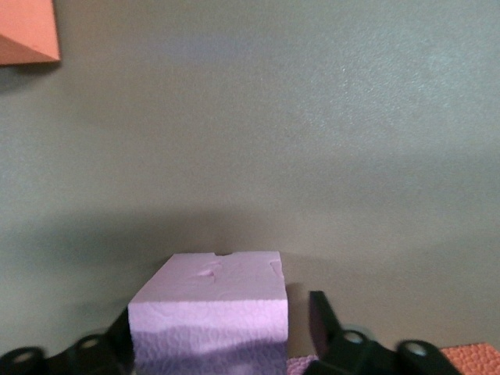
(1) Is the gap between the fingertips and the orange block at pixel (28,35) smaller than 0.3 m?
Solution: Yes.
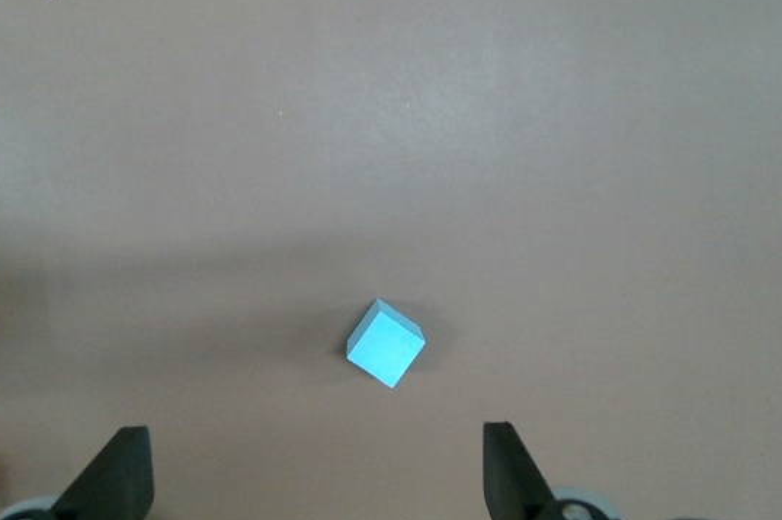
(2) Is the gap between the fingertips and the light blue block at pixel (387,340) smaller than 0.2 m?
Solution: No.
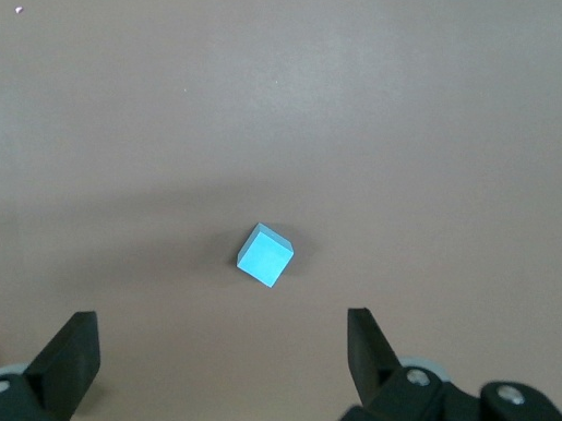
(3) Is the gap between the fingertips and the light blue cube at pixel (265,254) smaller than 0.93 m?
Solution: Yes.
